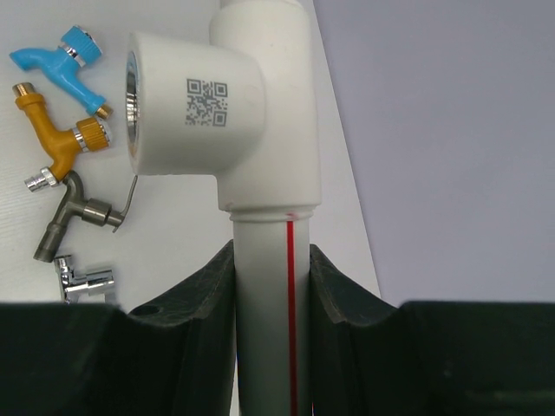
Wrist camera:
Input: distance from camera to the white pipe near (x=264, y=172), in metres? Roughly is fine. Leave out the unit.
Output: 0.10
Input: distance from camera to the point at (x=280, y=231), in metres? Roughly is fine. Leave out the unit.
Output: 0.11
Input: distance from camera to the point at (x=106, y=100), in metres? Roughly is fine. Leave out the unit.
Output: 0.41
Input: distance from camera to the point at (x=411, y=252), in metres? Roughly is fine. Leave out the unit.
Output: 0.64
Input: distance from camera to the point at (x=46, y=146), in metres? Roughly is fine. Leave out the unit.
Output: 0.38
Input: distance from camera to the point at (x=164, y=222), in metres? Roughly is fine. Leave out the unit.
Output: 0.47
